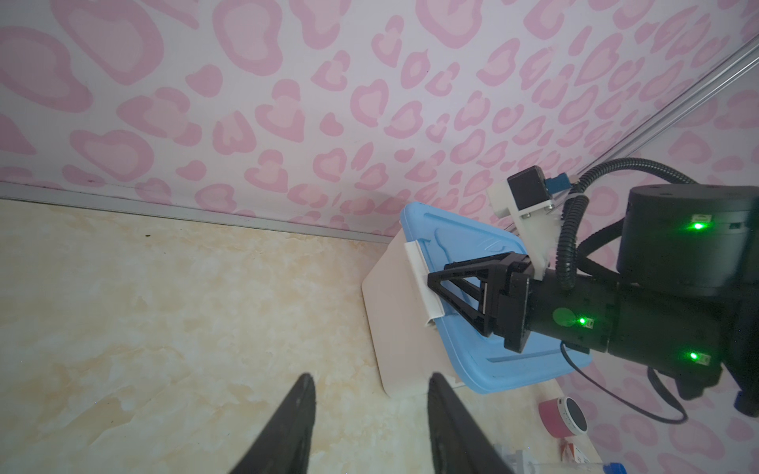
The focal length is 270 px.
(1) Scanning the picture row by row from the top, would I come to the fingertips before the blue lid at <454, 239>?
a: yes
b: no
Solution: b
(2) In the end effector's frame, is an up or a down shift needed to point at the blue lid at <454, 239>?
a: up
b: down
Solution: b
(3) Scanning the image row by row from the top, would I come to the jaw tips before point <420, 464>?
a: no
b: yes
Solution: b
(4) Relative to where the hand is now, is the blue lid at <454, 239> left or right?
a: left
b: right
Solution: b
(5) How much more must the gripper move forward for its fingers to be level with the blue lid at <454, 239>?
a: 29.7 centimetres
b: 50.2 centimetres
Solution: a
